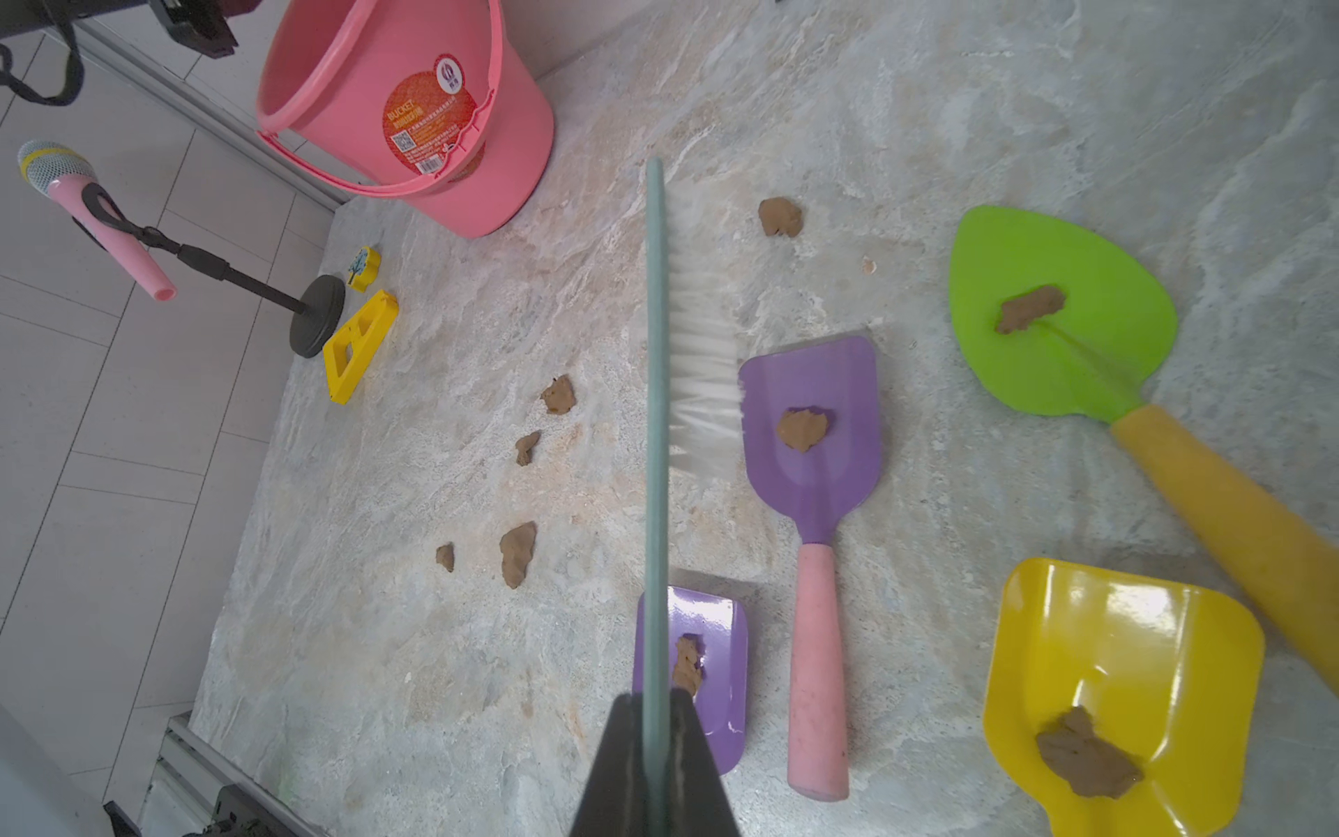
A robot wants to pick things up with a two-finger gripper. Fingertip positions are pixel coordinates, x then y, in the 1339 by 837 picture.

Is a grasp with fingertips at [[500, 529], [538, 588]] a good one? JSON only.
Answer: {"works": true}

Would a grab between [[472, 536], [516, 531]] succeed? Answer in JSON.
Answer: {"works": false, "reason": "finger_hits_object"}

